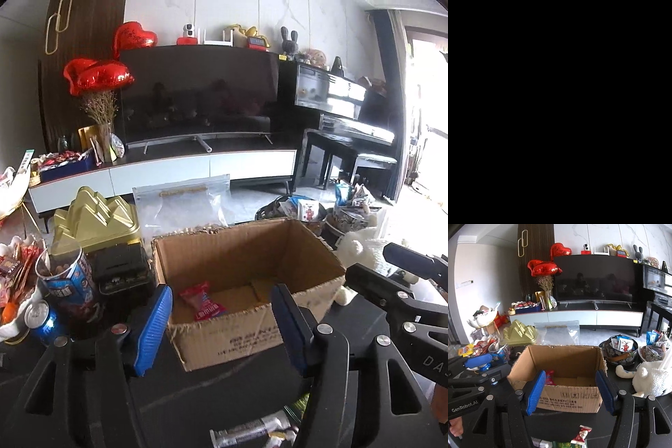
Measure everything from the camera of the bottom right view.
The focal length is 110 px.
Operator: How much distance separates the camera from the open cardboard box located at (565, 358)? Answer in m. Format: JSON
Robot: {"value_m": 0.333}
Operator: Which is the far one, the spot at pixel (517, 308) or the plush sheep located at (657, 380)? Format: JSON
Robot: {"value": "spot at pixel (517, 308)"}
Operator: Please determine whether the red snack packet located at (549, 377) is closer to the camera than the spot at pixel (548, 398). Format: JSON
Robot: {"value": false}
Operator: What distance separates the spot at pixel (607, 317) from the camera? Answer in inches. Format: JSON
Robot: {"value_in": 49.3}
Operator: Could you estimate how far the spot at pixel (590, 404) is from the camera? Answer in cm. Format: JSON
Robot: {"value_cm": 20.7}
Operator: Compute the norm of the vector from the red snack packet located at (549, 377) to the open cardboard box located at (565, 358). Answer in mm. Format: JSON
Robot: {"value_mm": 95}
